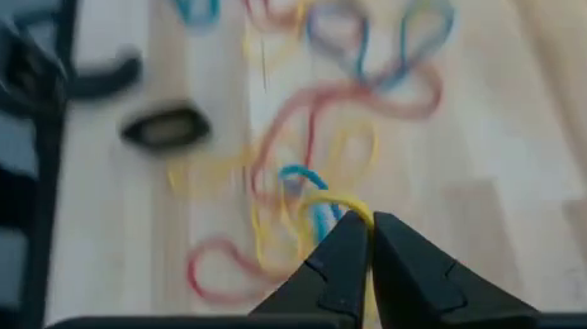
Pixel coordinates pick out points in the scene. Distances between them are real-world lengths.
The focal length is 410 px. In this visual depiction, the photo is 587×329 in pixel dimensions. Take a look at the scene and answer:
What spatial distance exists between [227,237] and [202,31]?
15.4 centimetres

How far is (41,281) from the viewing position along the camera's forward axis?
0.276m

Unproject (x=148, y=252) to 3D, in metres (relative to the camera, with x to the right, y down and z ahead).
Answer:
(-0.086, 0.053, 0.260)

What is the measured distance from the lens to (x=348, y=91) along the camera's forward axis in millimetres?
256

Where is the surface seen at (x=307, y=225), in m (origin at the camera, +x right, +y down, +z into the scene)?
(0.008, 0.035, 0.236)

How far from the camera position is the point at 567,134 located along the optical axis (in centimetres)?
20.8

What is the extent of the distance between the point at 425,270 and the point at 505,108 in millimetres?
188

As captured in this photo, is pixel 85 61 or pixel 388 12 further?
pixel 85 61

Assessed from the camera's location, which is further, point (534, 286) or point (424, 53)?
point (424, 53)

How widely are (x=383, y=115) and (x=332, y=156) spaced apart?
39 mm

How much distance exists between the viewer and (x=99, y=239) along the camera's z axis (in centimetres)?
27.4

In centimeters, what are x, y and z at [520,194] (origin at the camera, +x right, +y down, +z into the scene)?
(12.0, 1.6, 20.6)

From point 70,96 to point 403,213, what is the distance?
241 millimetres

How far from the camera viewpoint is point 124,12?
337mm

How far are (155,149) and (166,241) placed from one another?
6.0 cm

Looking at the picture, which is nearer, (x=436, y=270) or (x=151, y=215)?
(x=436, y=270)

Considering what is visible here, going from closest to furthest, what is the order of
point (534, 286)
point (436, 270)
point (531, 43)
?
1. point (436, 270)
2. point (534, 286)
3. point (531, 43)

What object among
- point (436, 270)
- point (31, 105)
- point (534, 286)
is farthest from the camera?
point (31, 105)

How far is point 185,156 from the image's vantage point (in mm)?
275

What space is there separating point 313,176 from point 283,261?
51mm

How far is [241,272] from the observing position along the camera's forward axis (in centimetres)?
23.8

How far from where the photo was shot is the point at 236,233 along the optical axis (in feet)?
0.811

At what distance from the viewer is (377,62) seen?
257 mm
